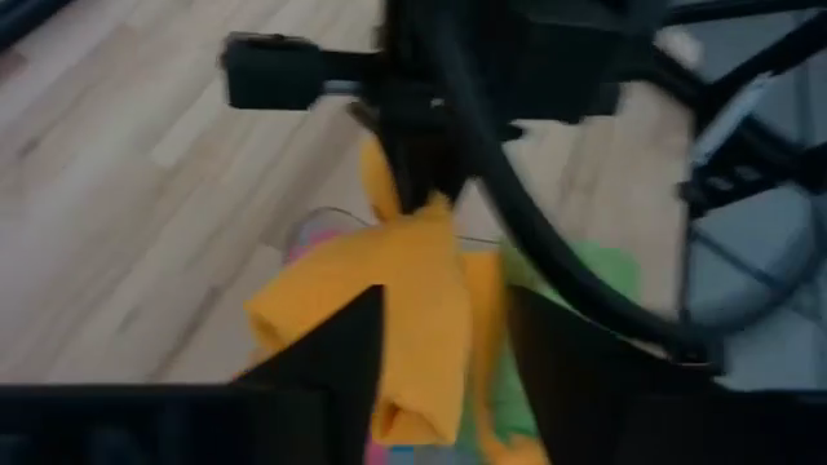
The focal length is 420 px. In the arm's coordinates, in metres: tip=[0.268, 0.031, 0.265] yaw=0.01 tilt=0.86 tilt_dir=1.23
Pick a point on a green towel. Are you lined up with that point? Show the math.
Green towel: at (610, 262)
Going straight down, the gripper lands at: (306, 394)
Offset right in the image ~ 0.202 m
Offset up in the image ~ 0.089 m
Image right, in the arm's axes = (cos(yaw), sin(yaw)) = (cos(0.01), sin(0.01)) = (1.000, 0.010)
Image up, in the arm's axes = (-sin(yaw), cos(yaw)) = (-0.010, 1.000)
Move = offset right * image right + offset up * image up = 0.202 * (1.000, 0.010) + 0.089 * (-0.010, 1.000) = (0.201, 0.091) m
Goal = tip + move = (0.268, 0.031) + (0.201, 0.091) = (0.469, 0.122) m
Distance to move = sqrt(0.201**2 + 0.091**2) = 0.221 m
Lined up (within 0.02 m)? 0.221 >= 0.02, so no
